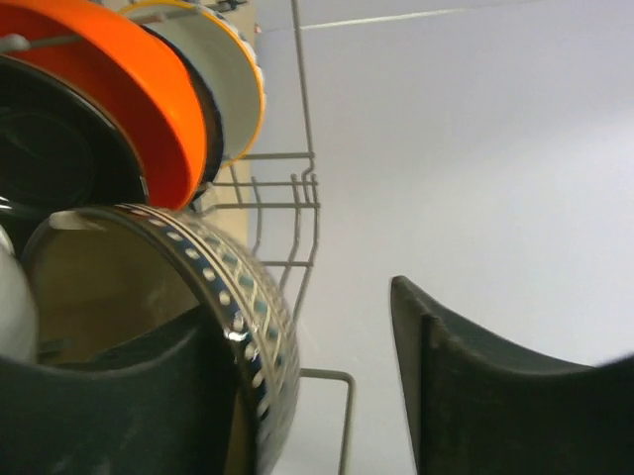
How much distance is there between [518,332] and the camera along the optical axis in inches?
22.26

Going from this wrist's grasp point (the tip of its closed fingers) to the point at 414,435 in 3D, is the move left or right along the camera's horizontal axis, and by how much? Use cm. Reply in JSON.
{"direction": "right", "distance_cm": 2.7}

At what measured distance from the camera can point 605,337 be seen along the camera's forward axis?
0.543 metres

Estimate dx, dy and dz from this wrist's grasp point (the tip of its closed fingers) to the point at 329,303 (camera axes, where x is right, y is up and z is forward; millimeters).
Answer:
(10, -81, 474)

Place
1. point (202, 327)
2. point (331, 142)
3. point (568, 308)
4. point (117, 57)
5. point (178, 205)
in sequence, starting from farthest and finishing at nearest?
point (331, 142)
point (568, 308)
point (178, 205)
point (117, 57)
point (202, 327)

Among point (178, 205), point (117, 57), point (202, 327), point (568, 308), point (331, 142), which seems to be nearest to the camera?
point (202, 327)

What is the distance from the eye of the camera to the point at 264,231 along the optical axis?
0.659 metres

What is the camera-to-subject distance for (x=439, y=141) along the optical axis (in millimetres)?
627

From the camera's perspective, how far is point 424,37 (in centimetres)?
65.7

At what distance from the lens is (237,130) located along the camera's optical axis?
0.262m

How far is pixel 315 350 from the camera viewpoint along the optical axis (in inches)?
24.29

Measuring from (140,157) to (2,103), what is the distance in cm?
5.1

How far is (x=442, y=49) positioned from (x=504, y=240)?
0.335 metres

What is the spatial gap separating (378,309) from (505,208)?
249 mm

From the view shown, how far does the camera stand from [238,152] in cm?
27.3

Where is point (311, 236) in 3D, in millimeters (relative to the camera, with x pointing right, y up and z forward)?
(-20, 11, 644)

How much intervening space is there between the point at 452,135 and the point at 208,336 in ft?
2.011

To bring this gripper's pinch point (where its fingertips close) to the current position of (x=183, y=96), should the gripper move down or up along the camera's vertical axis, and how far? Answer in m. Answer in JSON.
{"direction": "up", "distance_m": 0.085}

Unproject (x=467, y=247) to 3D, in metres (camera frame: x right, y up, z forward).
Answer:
(0.220, -0.008, 0.596)

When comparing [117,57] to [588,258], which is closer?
[117,57]

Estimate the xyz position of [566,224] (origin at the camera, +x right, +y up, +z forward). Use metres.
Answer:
(0.361, 0.028, 0.573)

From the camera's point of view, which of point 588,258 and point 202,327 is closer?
point 202,327

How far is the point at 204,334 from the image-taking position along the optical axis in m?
0.091

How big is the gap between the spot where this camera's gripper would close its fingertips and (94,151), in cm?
11.0

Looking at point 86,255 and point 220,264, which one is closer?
point 220,264

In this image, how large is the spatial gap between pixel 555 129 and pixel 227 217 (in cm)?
51.5

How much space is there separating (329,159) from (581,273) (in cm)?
42.0
